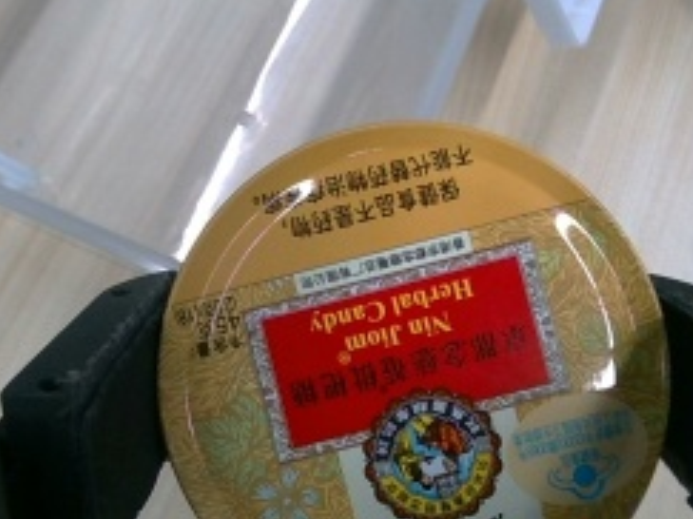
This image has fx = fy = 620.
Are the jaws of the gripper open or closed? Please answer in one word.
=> Open
Pick the farther one: the point at 38,4 or the point at 360,320.
=> the point at 38,4
What's the camera depth reading for the round gold candy tin located at 414,369? (in centimeters) A rough figure will do.
=> about 8 cm
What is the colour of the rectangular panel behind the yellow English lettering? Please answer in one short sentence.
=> The panel is red.
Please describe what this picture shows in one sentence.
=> The picture shows a round, gold-coloured tin of Nin Jiom Herbal Candy, appearing upside down between two black gripper fingers, with a pale wood-grain surface and clear plastic-like pieces in the background.
